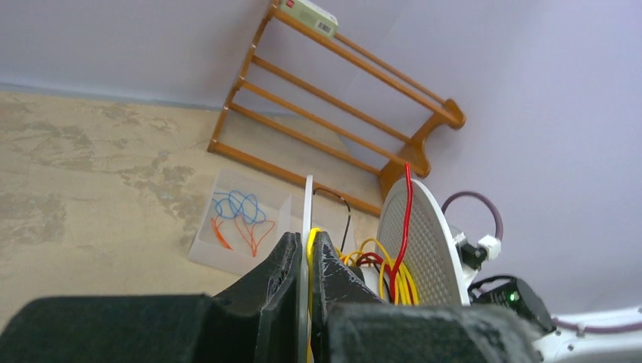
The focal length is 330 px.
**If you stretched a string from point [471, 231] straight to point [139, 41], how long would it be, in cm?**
Around 83.0 centimetres

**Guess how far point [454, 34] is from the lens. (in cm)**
Around 79.3 centimetres

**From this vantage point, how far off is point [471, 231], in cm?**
Around 80.5 centimetres

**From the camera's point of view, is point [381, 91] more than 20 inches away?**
Yes

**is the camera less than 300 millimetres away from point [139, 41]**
No

